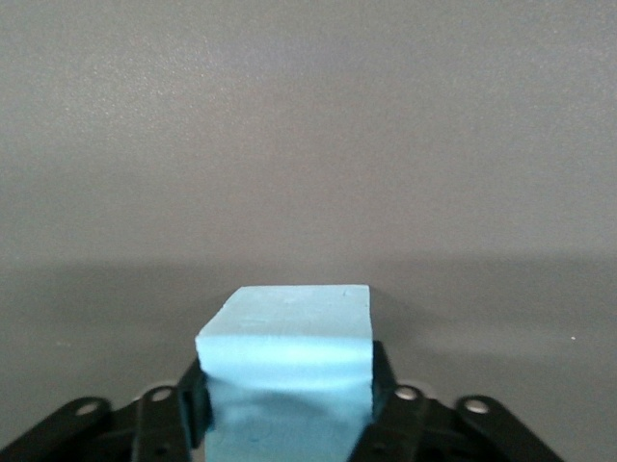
Input: Is the blue block at column 287, row 371 nearer to the point the photo was taken from than the surface at column 76, row 256? (Y/N)
Output: Y
Input: From this vantage point, how far off is the surface at column 199, row 161 (centimetres)?
Output: 17.5 cm
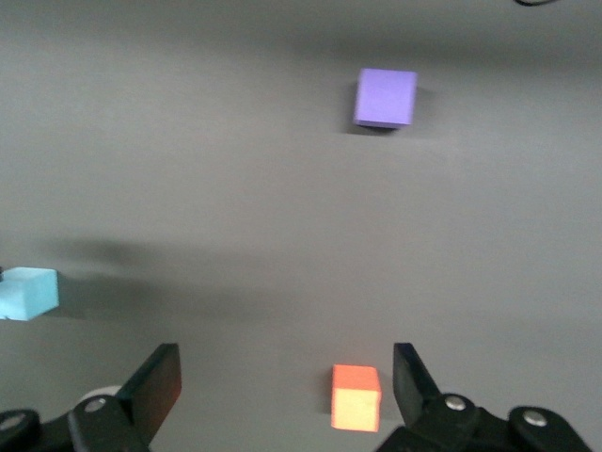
Input: Is the purple block at column 384, row 97 nearer to the point the photo was taken from than the blue block at column 25, row 293? (Y/N)
Output: Y
Input: From this vantage point, how far off is the orange block at column 356, row 396 (centimetres)?
Output: 50.0 cm
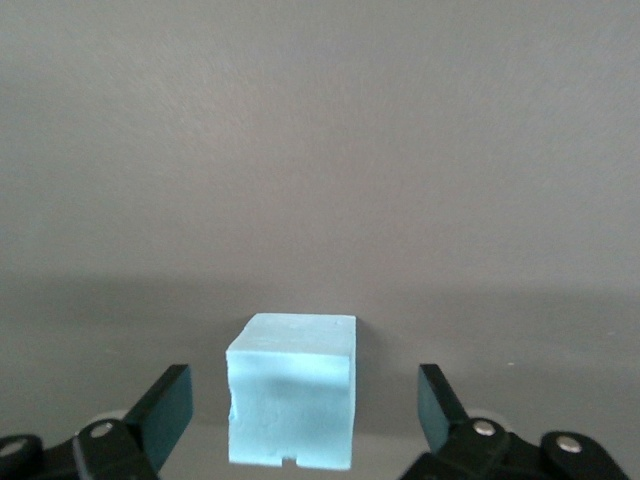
Input: Is the blue block at column 292, row 400 nearer to the point the photo was taken from than the surface at column 170, row 175? (Y/N)
Output: Y
Input: From this vantage point, how far off is the surface at column 622, row 365 (centimetres)?
Output: 23.1 cm
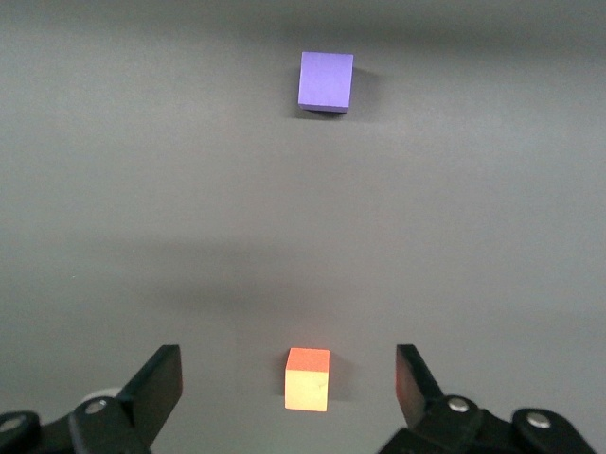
Input: Is the orange block at column 307, row 378 nearer to the point the photo was taken from than the purple block at column 325, row 81? (Y/N)
Output: N
Input: From this vantage point, how far off is the surface at column 20, row 146 (centimetres)?
Output: 54.3 cm
